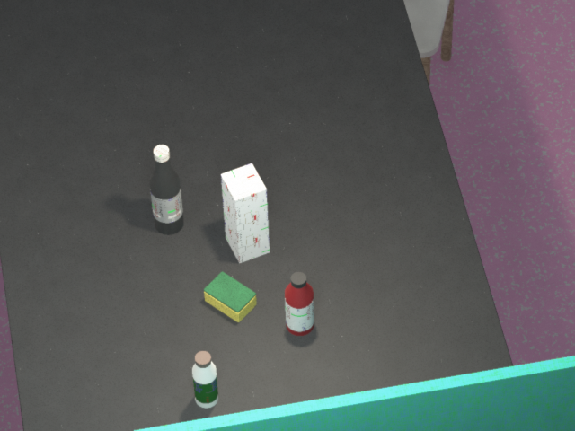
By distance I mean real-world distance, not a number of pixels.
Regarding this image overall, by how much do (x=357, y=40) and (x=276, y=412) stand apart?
143.5 centimetres

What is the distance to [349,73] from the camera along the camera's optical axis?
4.707 m

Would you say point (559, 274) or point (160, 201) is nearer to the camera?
point (160, 201)

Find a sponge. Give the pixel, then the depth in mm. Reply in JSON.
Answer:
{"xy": [230, 296], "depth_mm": 4308}

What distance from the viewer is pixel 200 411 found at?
4193 mm

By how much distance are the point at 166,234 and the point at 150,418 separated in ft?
1.437

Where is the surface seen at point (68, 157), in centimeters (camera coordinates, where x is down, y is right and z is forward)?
(-12.0, -45.4, 458.3)

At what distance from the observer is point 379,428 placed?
11.798 ft

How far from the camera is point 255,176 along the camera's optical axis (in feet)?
14.031

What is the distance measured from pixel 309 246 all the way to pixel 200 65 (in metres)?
0.542

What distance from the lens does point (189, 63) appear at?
4.735 metres

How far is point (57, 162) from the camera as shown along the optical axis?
4.575 metres

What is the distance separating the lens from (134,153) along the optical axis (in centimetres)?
458.6

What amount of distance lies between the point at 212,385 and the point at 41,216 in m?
0.589

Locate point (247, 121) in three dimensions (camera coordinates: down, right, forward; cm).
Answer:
(-19.7, -8.4, 463.1)

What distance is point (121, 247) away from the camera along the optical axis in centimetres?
443.7

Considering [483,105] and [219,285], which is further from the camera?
[483,105]
